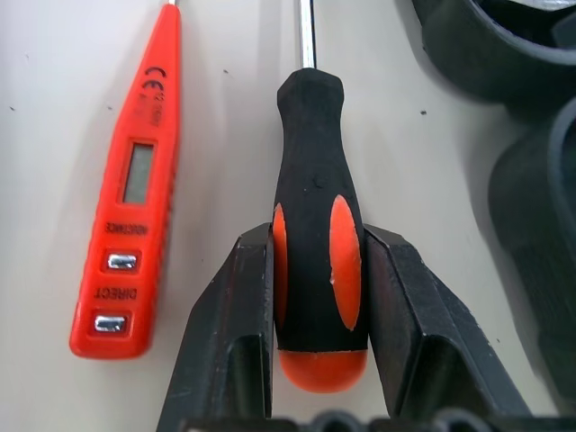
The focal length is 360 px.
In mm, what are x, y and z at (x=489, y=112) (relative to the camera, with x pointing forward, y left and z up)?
(124, -71, 37)

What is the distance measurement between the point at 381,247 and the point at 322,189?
19 mm

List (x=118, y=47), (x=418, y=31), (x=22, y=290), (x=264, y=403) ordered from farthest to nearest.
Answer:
1. (x=418, y=31)
2. (x=118, y=47)
3. (x=22, y=290)
4. (x=264, y=403)

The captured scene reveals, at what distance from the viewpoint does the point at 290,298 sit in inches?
3.12

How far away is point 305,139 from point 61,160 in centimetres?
6.8

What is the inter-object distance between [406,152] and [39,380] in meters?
0.118

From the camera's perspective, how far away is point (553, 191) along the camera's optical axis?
0.287 ft

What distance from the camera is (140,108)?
0.313 feet

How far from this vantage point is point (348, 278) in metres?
0.078

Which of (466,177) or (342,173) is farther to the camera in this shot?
(466,177)

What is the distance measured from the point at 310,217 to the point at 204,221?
0.032 meters

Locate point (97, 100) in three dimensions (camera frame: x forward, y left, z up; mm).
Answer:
(103, 55, 35)

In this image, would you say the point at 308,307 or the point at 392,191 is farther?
the point at 392,191

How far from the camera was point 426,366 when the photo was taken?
6.2 cm

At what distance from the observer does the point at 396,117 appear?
0.118m

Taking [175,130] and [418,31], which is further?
[418,31]

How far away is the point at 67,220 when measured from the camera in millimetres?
94

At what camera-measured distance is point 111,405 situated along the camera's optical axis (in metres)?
0.083

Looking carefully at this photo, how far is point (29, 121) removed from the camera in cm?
9.9

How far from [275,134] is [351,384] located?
73 mm

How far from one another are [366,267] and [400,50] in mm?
86

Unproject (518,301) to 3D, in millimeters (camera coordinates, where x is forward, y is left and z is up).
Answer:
(108, -71, -26)

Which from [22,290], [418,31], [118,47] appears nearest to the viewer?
[22,290]
